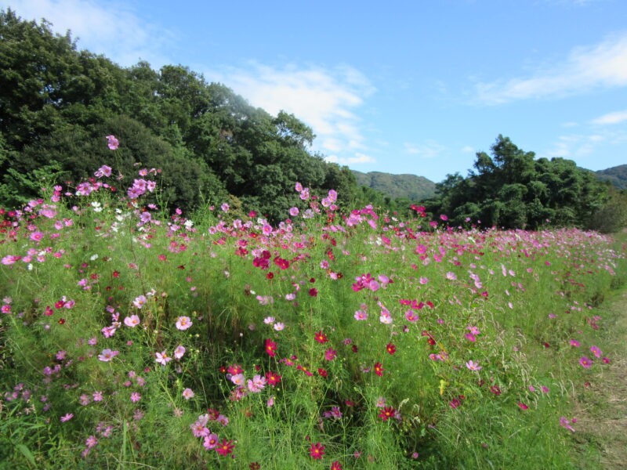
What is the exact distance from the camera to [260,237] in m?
2.96

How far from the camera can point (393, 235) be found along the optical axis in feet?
10.7

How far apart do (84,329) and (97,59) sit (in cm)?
1955

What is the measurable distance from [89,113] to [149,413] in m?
17.3

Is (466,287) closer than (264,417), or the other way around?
(264,417)

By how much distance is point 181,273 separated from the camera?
2.68 metres

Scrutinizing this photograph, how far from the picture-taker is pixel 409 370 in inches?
75.4

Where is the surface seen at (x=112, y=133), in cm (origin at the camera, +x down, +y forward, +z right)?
(-404, 1286, -800)

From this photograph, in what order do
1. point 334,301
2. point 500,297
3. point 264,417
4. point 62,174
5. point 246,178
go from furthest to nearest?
point 246,178 → point 62,174 → point 500,297 → point 334,301 → point 264,417

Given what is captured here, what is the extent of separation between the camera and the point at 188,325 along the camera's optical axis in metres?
2.01

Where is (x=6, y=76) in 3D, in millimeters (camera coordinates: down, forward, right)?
(-6569, 13375, -12701)

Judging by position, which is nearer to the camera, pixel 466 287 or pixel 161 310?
pixel 161 310

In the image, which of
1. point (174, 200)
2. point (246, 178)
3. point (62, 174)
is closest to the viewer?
point (62, 174)

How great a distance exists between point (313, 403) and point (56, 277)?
2056mm

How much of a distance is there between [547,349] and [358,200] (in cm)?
223

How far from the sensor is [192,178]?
15.7 metres

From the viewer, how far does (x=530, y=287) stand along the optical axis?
4344mm

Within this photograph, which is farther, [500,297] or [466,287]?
[500,297]

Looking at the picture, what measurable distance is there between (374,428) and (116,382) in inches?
53.6

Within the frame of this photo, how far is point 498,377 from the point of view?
2.23 meters

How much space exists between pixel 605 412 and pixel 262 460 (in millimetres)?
2511

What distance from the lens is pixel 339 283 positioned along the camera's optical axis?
226 centimetres

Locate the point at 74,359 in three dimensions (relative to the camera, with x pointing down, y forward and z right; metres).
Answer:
(0.75, 1.93, -1.43)
